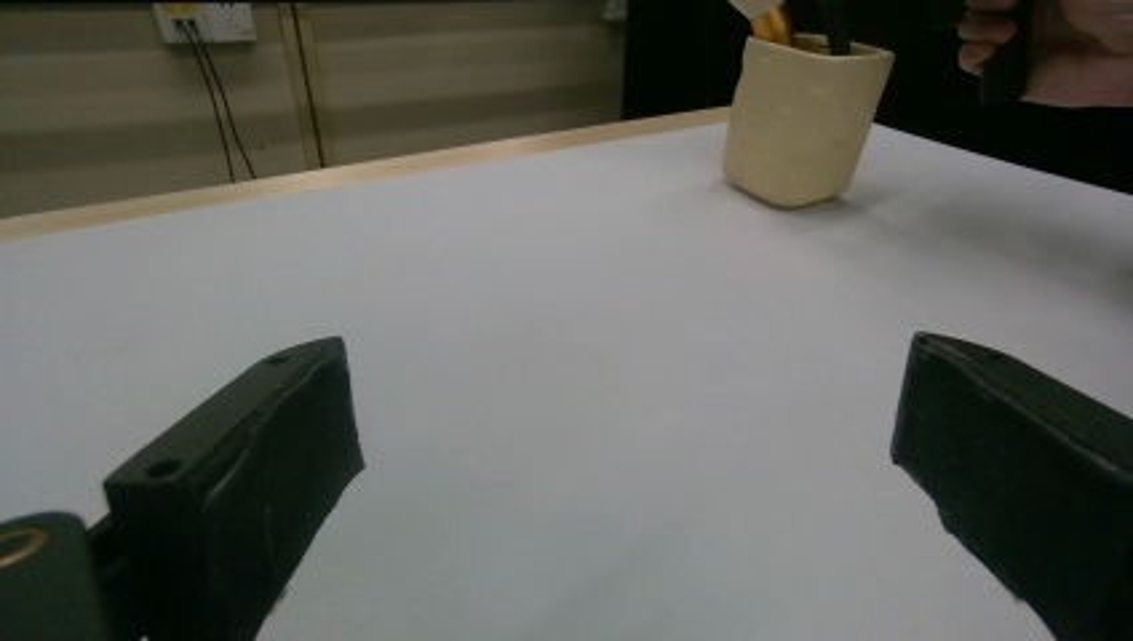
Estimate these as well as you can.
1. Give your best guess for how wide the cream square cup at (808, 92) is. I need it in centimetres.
That'd be about 9.6 cm.
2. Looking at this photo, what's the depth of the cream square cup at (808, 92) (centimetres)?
Its depth is about 38.0 cm.
